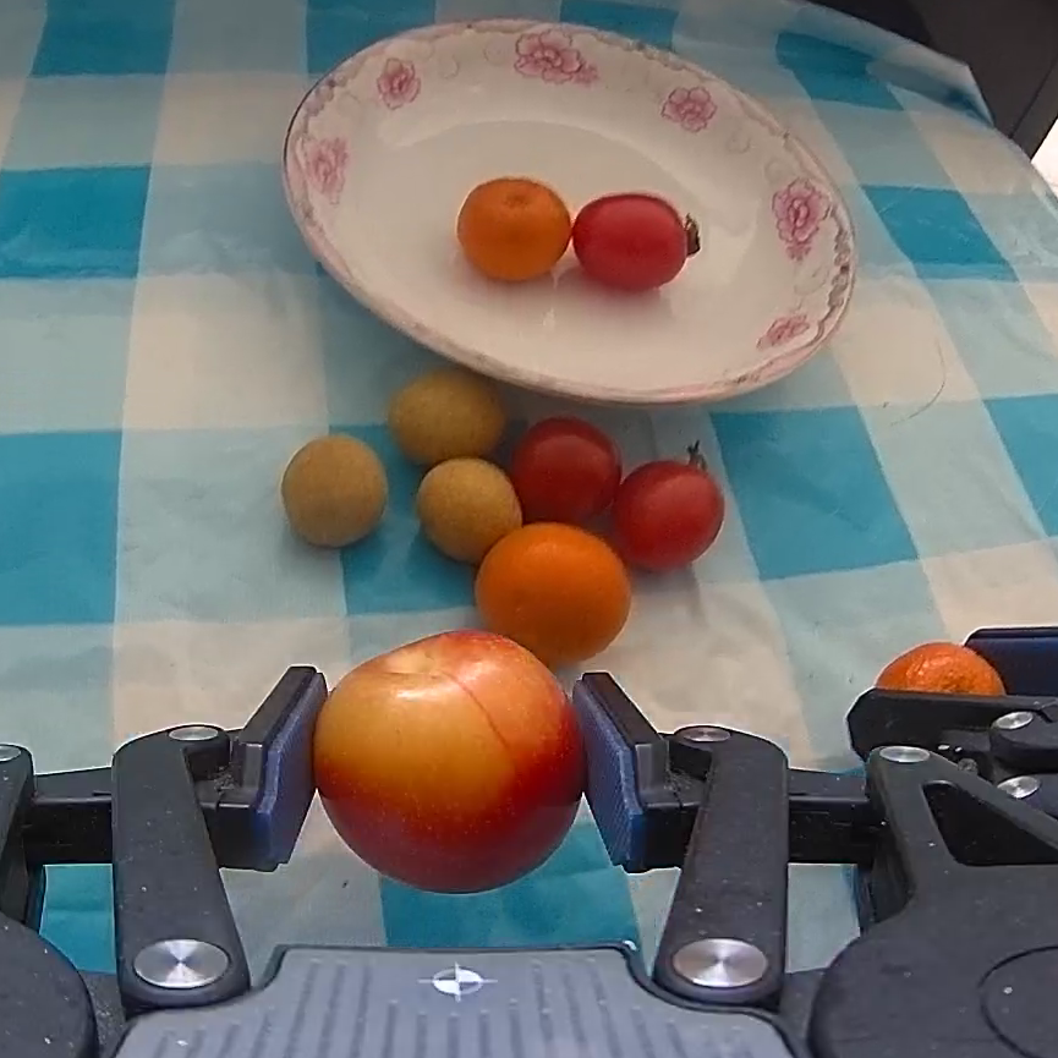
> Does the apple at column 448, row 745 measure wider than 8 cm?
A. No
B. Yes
A
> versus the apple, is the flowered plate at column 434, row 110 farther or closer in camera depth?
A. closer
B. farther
B
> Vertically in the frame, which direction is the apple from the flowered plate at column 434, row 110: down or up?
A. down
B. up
A
